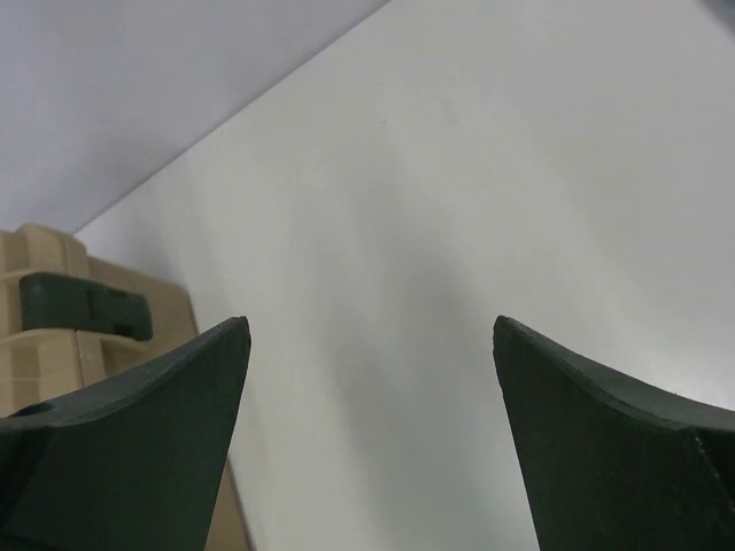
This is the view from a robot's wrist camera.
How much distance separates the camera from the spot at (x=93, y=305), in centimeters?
35.9 cm.

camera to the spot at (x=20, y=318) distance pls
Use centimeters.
32.8 cm.

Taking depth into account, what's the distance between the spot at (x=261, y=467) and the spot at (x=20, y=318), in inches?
9.9 in.

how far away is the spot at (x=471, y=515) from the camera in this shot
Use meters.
0.363 m.

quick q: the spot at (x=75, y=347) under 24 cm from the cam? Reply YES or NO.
NO.

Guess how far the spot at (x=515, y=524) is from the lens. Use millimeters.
349 mm.

